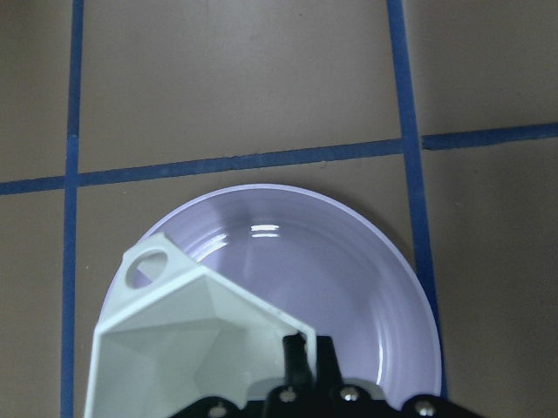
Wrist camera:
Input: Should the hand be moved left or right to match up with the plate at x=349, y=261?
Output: right
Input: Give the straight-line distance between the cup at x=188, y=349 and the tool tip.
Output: 2.4in
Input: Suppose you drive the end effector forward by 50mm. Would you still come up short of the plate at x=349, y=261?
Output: yes
